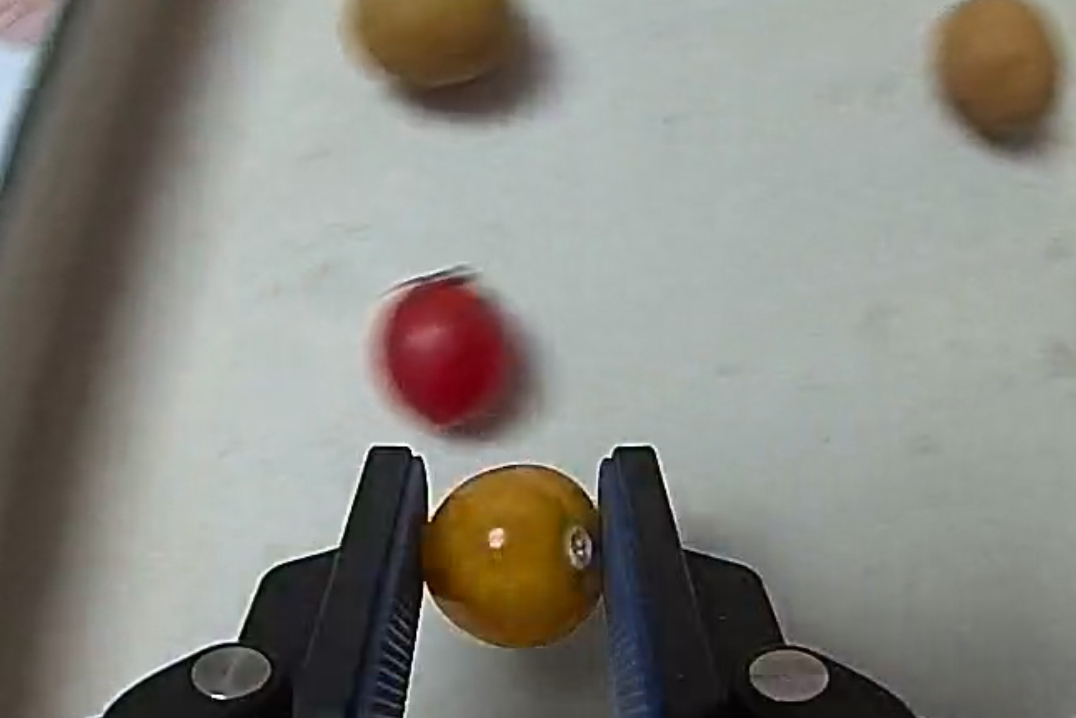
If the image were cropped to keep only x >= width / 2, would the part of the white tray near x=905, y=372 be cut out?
no
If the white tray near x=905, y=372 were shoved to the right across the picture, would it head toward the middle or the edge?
the edge
